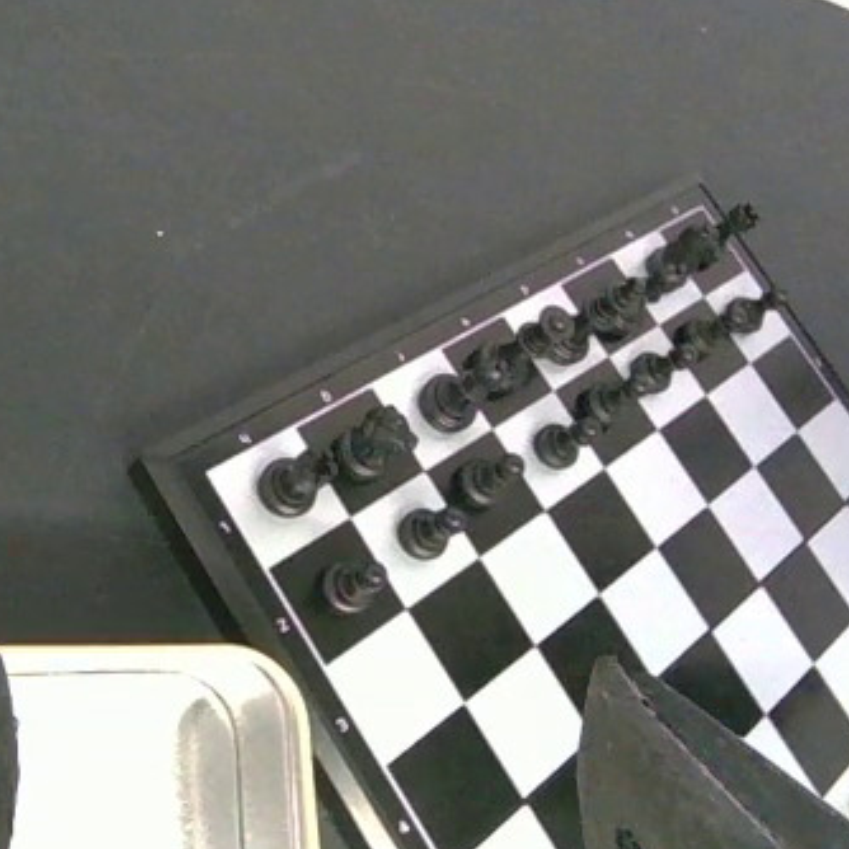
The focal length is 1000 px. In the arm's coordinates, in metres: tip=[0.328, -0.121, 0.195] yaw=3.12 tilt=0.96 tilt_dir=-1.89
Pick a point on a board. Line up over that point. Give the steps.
Board: at (735, 545)
Where the gripper would land: (20, 809)
Offset right in the image: about 0.234 m
Offset up in the image: about 0.091 m
Image right, in the arm's axes = (cos(yaw), sin(yaw)) = (cos(3.12), sin(3.12)) = (-1.000, 0.022)
Image up, in the arm's axes = (-sin(yaw), cos(yaw)) = (-0.022, -1.000)
Move = offset right * image right + offset up * image up = 0.234 * (-1.000, 0.022) + 0.091 * (-0.022, -1.000) = (-0.236, -0.086) m
New position = tip + move = (0.328, -0.121) + (-0.236, -0.086) = (0.092, -0.207) m
Length of the move = sqrt((-0.236)^2 + (-0.086)^2) = 0.251 m
Lined up already (within 0.02 m)? 0.251 >= 0.02, so no
